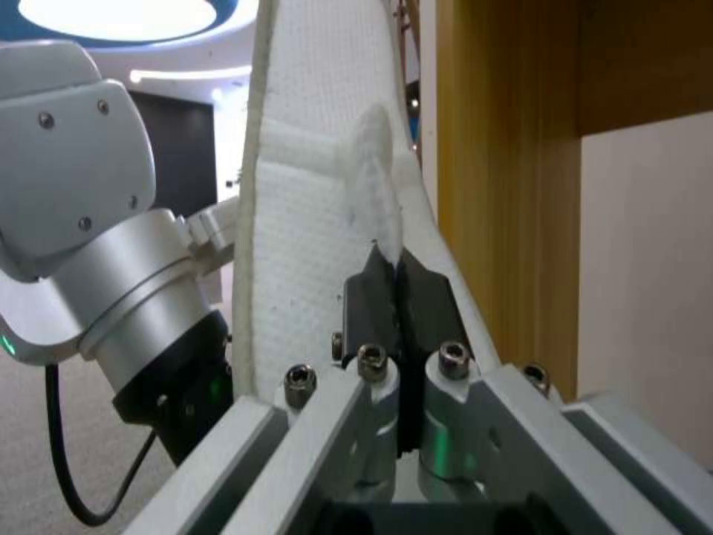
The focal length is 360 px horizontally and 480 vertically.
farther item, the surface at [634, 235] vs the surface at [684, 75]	surface at [634, 235]
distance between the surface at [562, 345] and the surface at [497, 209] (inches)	10.7
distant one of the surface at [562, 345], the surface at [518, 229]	surface at [562, 345]
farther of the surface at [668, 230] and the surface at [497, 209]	surface at [668, 230]
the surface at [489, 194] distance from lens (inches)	16.9
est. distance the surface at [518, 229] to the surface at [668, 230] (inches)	20.7
